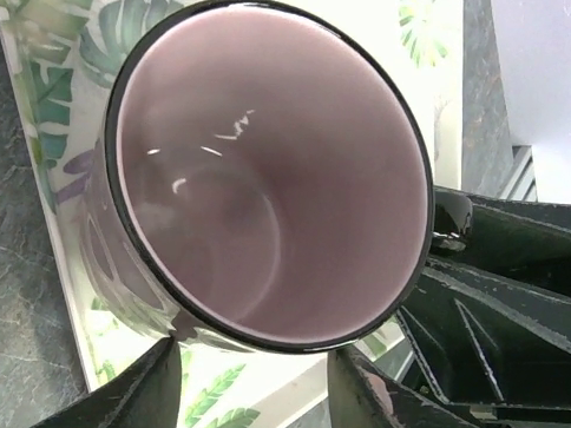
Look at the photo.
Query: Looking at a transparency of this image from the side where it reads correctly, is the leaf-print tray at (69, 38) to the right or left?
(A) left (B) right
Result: (A) left
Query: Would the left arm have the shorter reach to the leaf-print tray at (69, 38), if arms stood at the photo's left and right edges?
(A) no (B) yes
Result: (B) yes
